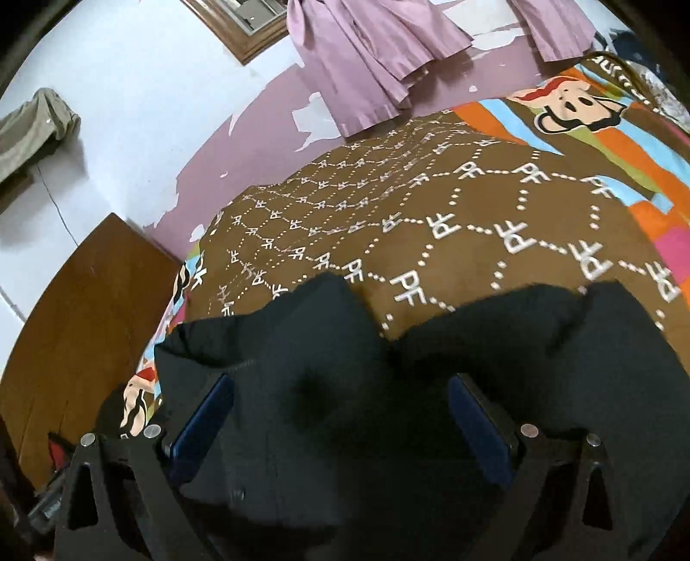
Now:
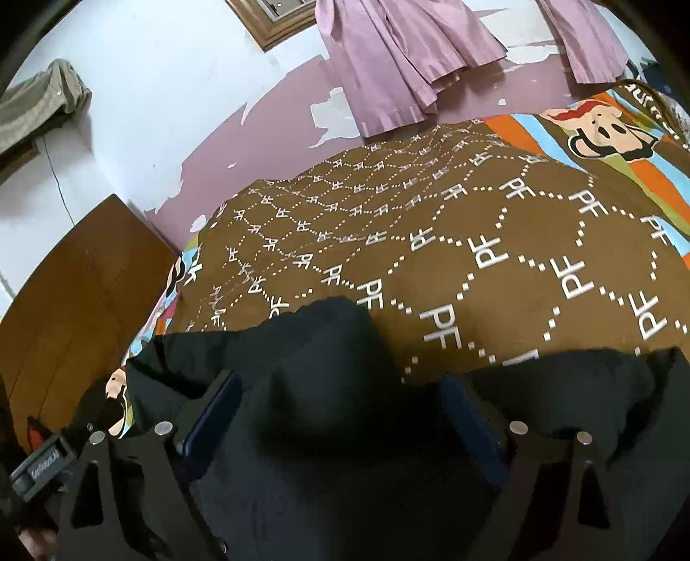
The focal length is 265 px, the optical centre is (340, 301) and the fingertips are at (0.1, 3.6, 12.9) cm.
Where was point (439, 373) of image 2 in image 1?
[409, 325]
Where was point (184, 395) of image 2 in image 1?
[212, 368]
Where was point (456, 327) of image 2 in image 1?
[419, 287]
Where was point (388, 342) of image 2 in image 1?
[368, 306]
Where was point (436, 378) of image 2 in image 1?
[407, 330]
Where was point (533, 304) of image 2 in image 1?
[481, 261]
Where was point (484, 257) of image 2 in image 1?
[440, 230]
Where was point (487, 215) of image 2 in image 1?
[443, 196]
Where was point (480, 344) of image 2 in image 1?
[440, 298]
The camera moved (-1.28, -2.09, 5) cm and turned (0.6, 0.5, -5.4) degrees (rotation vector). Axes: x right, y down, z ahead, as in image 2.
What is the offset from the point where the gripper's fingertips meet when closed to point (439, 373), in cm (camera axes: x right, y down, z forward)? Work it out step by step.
In image 1: (409, 325)
Lens distortion: too large to triangulate
Depth by eye ≈ 16.2 cm
Right of the camera ≈ 6.5 cm
Down from the camera ≈ 4.7 cm
From the fingertips = (right, down, depth) - fingertips = (6.5, 4.7, 16.2) - (0.1, 3.6, 12.9) = (6.4, 1.1, 3.3) cm
Between the fingers? no
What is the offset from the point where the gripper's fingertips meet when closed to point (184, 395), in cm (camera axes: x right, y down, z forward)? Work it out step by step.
In image 1: (212, 368)
Lens distortion: too large to triangulate
Depth by eye ≈ 16.9 cm
Right of the camera ≈ -12.0 cm
Down from the camera ≈ 7.2 cm
From the fingertips = (right, down, depth) - fingertips = (-12.0, 7.2, 16.9) - (0.1, 3.6, 12.9) = (-12.1, 3.6, 4.0) cm
Between the fingers? no
